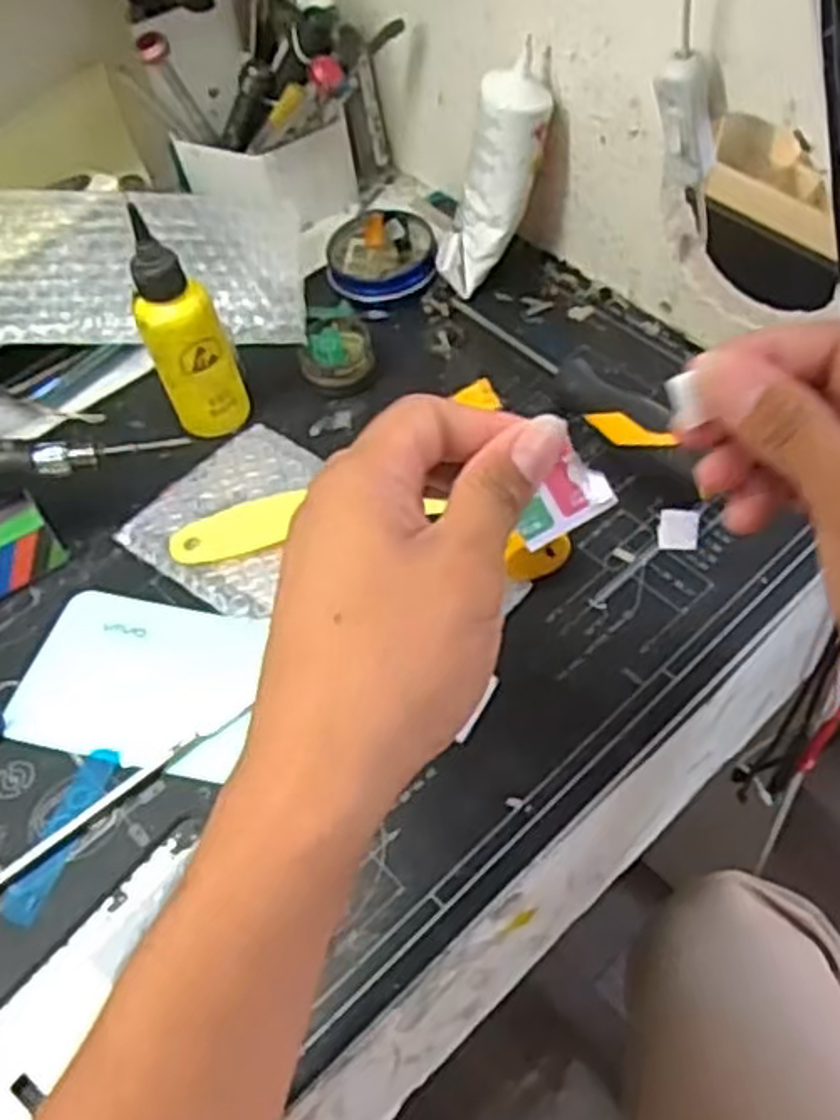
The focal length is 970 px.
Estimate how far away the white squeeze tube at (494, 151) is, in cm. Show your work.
Edge pixels: (530, 36), (464, 299)
Physical size ≈ 14.1 cm
Size in the image = sqrt((530 - 464)^2 + (299 - 36)^2) = 271 px
Depth = focal length * physical size / size in the image = 970 * 14.1 / 271 = 50.5 cm
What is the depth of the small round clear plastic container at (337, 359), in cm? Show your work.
Edge pixels: (298, 354), (375, 354)
Physical size ≈ 4.0 cm
Size in the image = 375 - 298 = 77 px
Depth = focal length * physical size / size in the image = 970 * 4.0 / 77 = 50.4 cm
